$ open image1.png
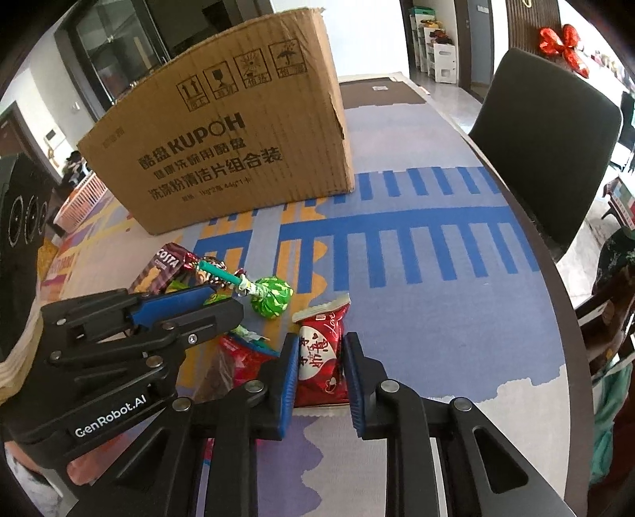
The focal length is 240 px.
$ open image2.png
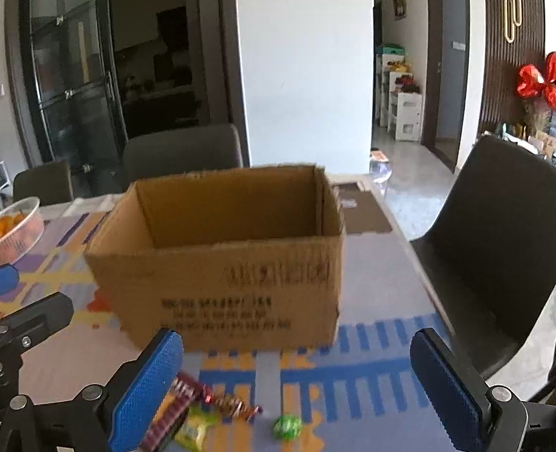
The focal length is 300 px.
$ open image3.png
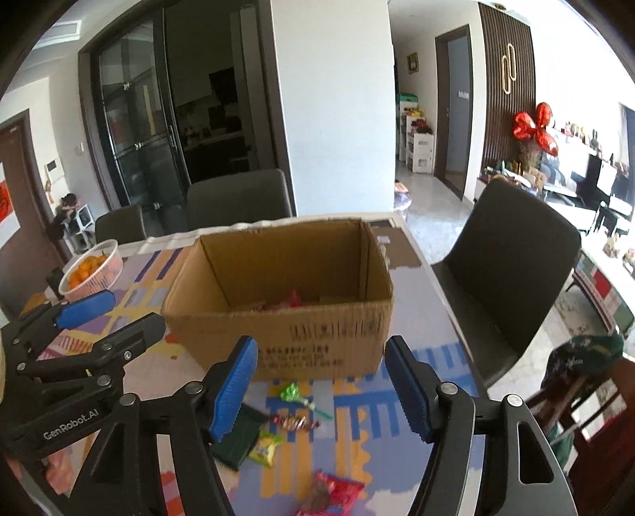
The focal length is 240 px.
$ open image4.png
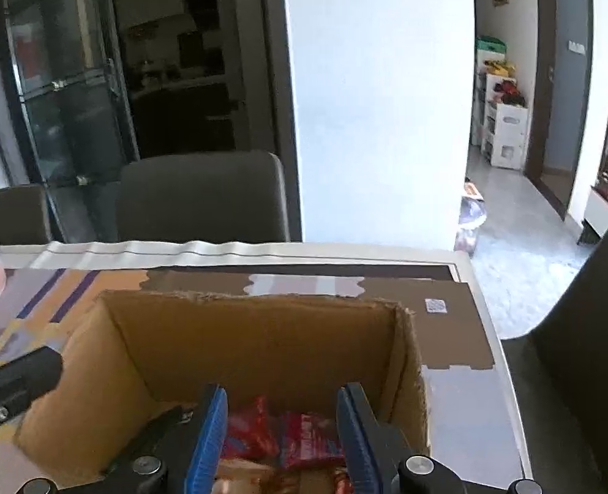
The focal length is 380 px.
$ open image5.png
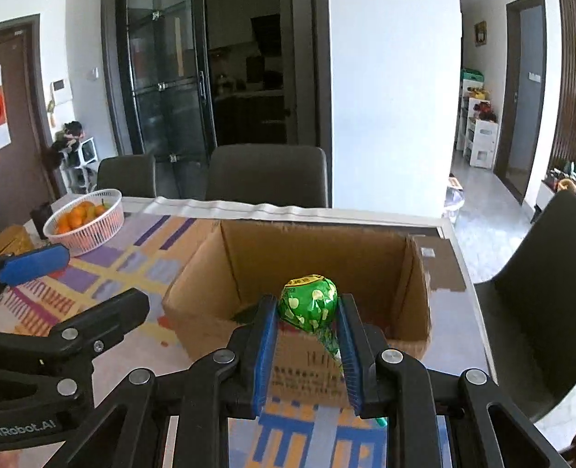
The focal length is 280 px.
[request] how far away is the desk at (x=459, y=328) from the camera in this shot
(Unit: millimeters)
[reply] 343 mm
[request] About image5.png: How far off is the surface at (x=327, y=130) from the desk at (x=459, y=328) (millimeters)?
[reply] 1142 mm
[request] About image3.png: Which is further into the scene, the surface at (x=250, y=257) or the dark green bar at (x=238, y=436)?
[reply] the surface at (x=250, y=257)
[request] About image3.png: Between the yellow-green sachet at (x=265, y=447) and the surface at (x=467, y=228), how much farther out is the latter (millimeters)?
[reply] 451 mm
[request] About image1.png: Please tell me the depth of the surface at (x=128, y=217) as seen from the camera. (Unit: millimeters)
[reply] 296 mm
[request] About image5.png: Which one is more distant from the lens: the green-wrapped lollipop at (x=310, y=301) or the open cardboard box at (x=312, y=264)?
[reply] the open cardboard box
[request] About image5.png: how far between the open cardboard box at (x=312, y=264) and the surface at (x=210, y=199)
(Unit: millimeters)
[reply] 588 mm
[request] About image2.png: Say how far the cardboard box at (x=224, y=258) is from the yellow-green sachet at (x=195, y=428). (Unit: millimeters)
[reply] 160 mm
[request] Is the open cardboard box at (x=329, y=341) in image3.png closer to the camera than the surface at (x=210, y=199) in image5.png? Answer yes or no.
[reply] yes
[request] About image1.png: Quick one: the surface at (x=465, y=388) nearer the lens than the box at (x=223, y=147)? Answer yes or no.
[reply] yes
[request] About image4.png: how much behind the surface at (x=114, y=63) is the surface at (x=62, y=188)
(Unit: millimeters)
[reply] 397 mm
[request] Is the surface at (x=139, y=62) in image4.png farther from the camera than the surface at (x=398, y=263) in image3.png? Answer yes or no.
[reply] yes
